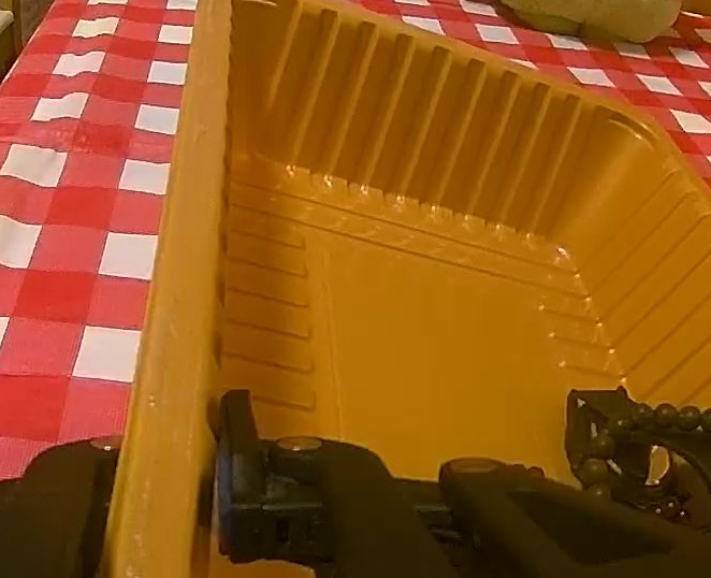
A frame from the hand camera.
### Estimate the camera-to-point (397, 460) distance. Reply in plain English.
Point (397, 460) has a depth from the camera of 8.6 inches.

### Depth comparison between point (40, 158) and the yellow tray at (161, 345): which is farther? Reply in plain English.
Between point (40, 158) and the yellow tray at (161, 345), the more distant from the lens is point (40, 158).

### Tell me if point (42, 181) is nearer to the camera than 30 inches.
Yes.

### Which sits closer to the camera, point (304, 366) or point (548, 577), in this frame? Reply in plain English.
Of the two, point (304, 366) and point (548, 577), the one nearest the camera is point (548, 577).

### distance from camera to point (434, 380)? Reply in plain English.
The distance from the camera to point (434, 380) is 9.8 inches.

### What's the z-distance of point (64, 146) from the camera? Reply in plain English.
Looking through the camera, point (64, 146) is about 13.5 inches away.

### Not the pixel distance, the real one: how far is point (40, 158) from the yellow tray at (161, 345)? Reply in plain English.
The distance separating point (40, 158) and the yellow tray at (161, 345) is roughly 9.6 inches.

